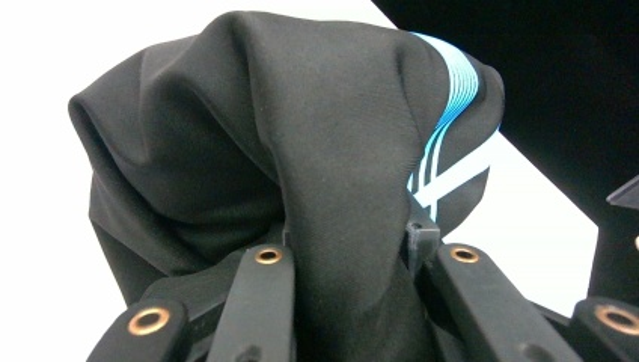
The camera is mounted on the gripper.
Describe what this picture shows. A black gripper with brass-coloured rings at its joints is pinching a bunched-up piece of dark striped cloth over a white surface.
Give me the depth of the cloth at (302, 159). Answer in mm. 69
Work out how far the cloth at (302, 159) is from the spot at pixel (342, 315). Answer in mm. 34
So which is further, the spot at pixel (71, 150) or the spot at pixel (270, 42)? spot at pixel (71, 150)
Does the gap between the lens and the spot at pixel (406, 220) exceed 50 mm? Yes
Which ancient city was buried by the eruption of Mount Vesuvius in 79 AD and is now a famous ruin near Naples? Pompeii
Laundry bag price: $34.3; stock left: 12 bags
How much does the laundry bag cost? The laundry bag costs $34.3.
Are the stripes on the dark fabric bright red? No, the stripes on the fabric are light blue and white.
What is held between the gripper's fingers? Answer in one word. Fabric
